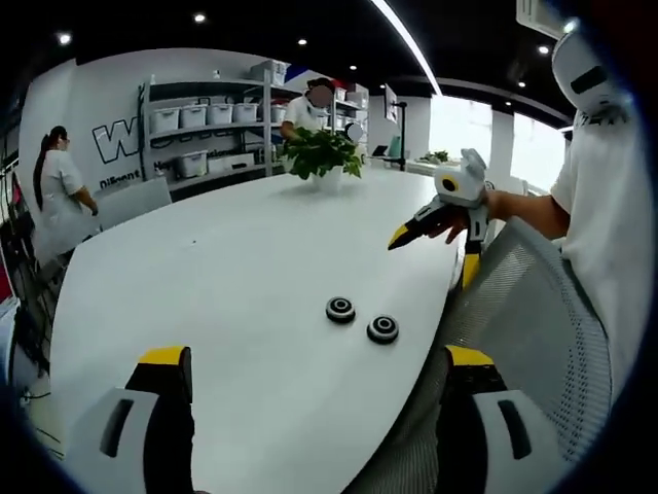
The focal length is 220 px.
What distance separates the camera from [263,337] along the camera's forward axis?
279 millimetres

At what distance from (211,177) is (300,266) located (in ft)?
7.133

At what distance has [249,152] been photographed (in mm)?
2629

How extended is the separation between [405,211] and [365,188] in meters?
0.364

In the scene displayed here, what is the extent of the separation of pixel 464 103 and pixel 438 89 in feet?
2.757

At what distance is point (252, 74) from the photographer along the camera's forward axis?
2.107 m

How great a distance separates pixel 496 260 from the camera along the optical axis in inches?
10.86

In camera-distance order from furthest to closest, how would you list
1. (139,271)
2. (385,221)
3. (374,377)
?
1. (385,221)
2. (139,271)
3. (374,377)

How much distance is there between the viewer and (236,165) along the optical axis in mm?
2390

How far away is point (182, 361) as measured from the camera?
0.245ft

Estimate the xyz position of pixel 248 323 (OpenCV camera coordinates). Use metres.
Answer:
(-0.116, 0.108, 0.299)

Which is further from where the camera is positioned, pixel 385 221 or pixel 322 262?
pixel 385 221

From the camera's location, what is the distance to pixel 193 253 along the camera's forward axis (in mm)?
479

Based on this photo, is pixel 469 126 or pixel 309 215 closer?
pixel 309 215

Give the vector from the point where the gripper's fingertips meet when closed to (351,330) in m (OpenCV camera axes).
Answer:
(0.032, 0.054, 0.177)

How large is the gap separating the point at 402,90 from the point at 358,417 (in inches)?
262.29

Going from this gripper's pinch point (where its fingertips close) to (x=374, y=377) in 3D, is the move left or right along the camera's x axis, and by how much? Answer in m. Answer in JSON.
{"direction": "right", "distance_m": 0.055}

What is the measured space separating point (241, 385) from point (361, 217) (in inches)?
23.16

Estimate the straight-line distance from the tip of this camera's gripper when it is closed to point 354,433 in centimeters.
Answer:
13.7

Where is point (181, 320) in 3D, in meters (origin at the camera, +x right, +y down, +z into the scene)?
(-0.238, 0.114, 0.288)

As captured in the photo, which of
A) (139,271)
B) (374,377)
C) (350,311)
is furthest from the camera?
(139,271)

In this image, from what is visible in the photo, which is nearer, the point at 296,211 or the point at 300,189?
the point at 296,211

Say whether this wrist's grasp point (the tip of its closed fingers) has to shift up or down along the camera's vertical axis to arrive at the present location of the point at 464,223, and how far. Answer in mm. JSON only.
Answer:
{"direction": "up", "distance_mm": 105}

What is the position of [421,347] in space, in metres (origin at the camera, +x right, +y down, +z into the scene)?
(0.131, 0.133, 0.260)

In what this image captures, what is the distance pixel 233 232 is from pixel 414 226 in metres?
0.484

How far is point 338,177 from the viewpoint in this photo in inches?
37.69

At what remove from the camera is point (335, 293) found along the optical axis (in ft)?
1.195
